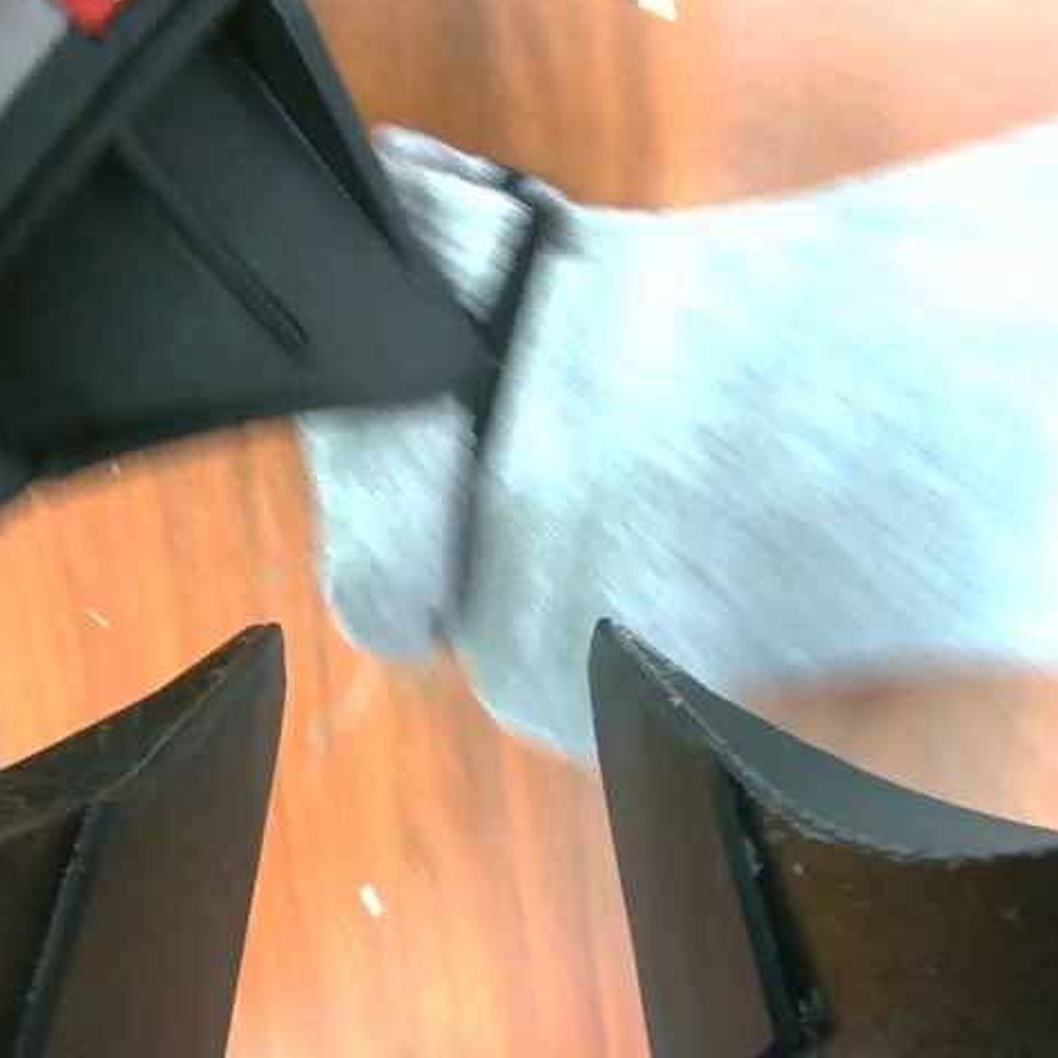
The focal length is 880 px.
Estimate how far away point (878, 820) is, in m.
0.070
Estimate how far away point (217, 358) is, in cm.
12.2
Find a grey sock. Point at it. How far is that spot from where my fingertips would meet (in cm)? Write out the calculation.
Where the fingertips would meet: pixel (433, 642), depth ~ 14.9 cm
Grey sock: pixel (813, 434), depth ~ 14.4 cm
Forward = object depth - fingertip depth = 14.4 - 14.9 = -0.5 cm
Right of the fingertips ~ 6.3 cm
Down from the fingertips ~ -3.5 cm
Distance = sqrt(forward**2 + right**2 + down**2) = sqrt((-0.5)**2 + 6.3**2 + (-3.5)**2) = 7.2 cm
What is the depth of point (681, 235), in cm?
14.8
